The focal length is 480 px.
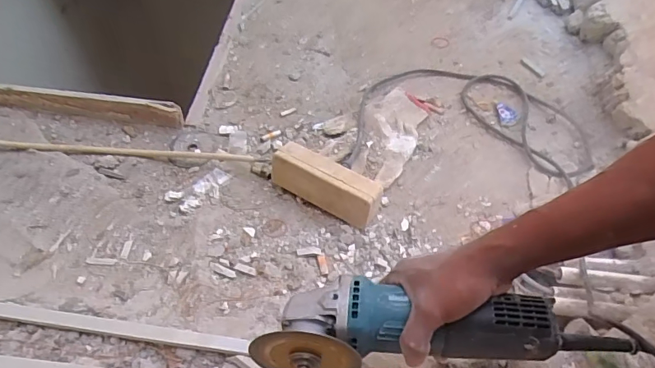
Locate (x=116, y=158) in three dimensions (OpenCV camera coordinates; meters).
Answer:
(-0.321, -0.039, 0.726)

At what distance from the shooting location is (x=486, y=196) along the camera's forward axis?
0.694 m

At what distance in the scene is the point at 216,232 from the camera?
0.641 m

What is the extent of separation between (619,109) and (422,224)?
36.7 centimetres

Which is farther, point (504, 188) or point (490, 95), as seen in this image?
point (490, 95)

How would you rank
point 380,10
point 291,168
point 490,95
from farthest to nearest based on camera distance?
point 380,10 > point 490,95 > point 291,168

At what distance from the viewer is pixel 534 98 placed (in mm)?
831

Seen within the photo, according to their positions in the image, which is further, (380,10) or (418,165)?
(380,10)

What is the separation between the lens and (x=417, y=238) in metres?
0.655

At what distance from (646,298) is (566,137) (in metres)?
0.299

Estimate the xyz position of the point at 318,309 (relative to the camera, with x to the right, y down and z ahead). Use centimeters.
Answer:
(-0.8, 11.4, 43.2)

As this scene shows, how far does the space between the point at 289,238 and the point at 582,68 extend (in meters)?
0.626

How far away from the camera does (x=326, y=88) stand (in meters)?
0.838

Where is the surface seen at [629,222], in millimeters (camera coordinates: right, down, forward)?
(233, 29, 368)

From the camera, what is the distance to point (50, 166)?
709 millimetres

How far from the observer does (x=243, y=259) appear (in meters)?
0.621

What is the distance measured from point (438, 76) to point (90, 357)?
0.690 m

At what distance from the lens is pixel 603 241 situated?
1.264ft

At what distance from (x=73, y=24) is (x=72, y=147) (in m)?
1.193

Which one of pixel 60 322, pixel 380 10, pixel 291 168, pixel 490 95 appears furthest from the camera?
pixel 380 10

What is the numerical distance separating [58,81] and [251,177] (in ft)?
7.560

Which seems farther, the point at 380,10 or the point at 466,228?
the point at 380,10

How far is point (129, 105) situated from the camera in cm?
74.5
